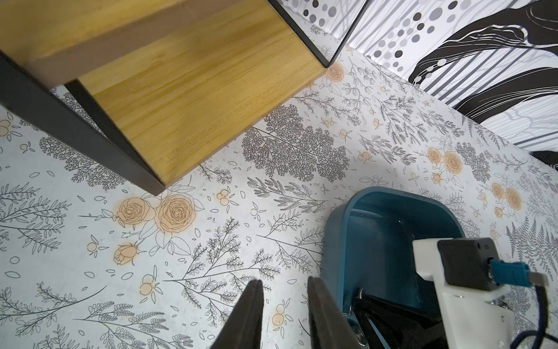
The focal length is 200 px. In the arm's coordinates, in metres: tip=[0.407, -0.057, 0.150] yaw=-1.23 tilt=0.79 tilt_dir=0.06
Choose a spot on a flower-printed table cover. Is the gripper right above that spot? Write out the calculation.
Flower-printed table cover: pixel (128, 268)
Where the gripper would land: (248, 258)
Offset right in the image ≈ -0.116 m
Offset up in the image ≈ -0.004 m
Image right, in the arm's axes = (cos(yaw), sin(yaw)) = (cos(-1.23), sin(-1.23)) = (0.334, -0.942)
Image up, in the arm's axes = (-sin(yaw), cos(yaw)) = (0.942, 0.334)
Move = offset right * image right + offset up * image up = -0.116 * (0.334, -0.942) + (-0.004) * (0.942, 0.334) = (-0.043, 0.108) m
New position = tip + move = (0.407, -0.057) + (-0.043, 0.108) = (0.364, 0.051) m
Length of the move = sqrt((-0.043)^2 + 0.108^2) = 0.116 m
Lined up (within 0.02 m)? 0.116 >= 0.02, so no
